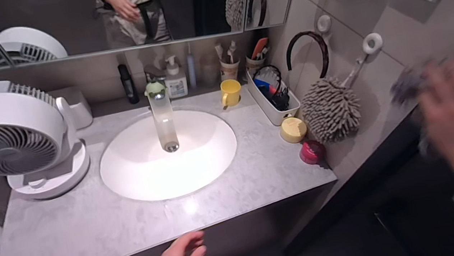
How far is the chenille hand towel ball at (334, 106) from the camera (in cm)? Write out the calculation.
Edges: (329, 77), (329, 143)
Physical size ≈ 18.1 cm
Apparent size = 143 - 77 = 66 px
Focal length ≈ 230 px
Depth = focal length * physical size / apparent size = 230 * 18.1 / 66 = 63.1 cm
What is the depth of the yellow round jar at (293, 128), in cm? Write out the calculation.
Edges: (279, 130), (307, 130)
Physical size ≈ 9.8 cm
Apparent size = 307 - 279 = 28 px
Depth = focal length * physical size / apparent size = 230 * 9.8 / 28 = 80.5 cm
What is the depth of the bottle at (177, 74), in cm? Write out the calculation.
Edges: (170, 56), (179, 98)
Physical size ≈ 16.6 cm
Apparent size = sqrt((179 - 170)^2 + (98 - 56)^2) = 43 px
Depth = focal length * physical size / apparent size = 230 * 16.6 / 43 = 88.8 cm
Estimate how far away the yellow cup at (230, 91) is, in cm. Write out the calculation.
Edges: (230, 79), (230, 106)
Physical size ≈ 10.9 cm
Apparent size = 106 - 79 = 27 px
Depth = focal length * physical size / apparent size = 230 * 10.9 / 27 = 92.9 cm
